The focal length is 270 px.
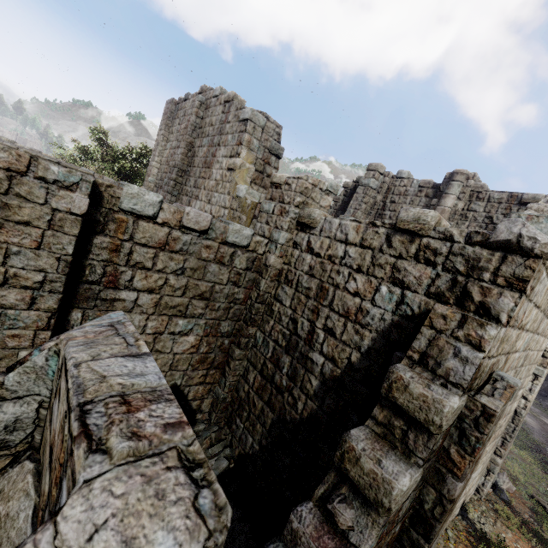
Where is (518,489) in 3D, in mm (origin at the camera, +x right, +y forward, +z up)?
(10135, 11359, -8928)

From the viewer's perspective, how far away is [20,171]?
12.4ft

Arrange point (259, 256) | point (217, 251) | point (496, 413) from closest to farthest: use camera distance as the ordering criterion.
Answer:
point (496, 413)
point (217, 251)
point (259, 256)

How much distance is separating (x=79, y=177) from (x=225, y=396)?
20.1 feet

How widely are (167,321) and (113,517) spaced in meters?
5.98

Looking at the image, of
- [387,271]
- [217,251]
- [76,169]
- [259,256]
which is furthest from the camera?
[259,256]

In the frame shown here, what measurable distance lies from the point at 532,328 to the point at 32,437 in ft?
26.1

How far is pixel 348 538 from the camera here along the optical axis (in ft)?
10.1

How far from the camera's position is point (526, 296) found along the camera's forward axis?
3.79 metres

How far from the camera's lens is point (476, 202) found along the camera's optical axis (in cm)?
1240

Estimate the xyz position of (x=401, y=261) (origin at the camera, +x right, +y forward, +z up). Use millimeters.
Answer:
(2255, 4859, 220)

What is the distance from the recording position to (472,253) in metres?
4.08

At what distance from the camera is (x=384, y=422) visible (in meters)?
3.66

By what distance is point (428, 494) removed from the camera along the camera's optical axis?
12.0ft

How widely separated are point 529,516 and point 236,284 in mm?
13902

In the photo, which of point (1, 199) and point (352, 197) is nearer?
point (1, 199)

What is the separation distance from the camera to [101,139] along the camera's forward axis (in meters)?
23.3

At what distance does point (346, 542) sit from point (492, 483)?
12.1 m

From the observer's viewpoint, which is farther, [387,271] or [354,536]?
[387,271]

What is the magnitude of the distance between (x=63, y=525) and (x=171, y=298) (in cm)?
579

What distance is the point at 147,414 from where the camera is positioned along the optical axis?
0.81m

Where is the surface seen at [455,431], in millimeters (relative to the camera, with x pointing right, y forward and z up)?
(2365, 3578, -2063)

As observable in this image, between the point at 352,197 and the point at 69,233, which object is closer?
the point at 69,233
